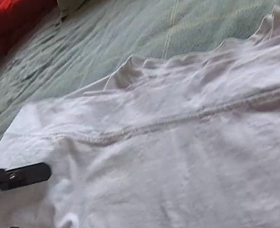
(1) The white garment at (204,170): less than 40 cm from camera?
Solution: yes
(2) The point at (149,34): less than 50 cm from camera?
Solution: yes
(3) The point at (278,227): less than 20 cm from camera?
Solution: yes
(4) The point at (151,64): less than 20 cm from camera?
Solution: no
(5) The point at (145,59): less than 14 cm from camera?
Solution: no
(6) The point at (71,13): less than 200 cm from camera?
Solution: yes
